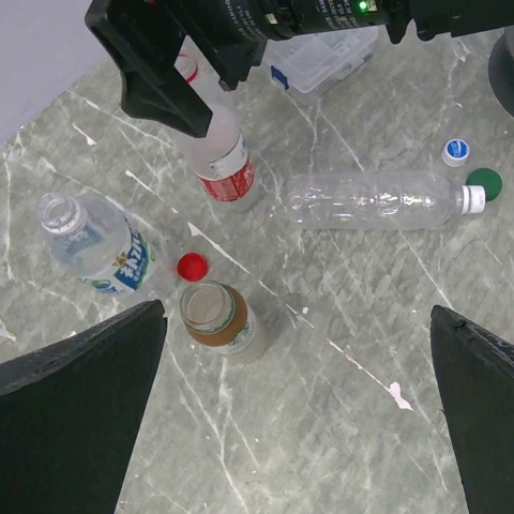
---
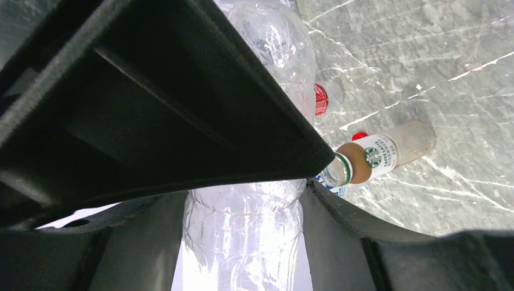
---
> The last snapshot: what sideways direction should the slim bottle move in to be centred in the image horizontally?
left
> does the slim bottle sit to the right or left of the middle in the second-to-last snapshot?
right
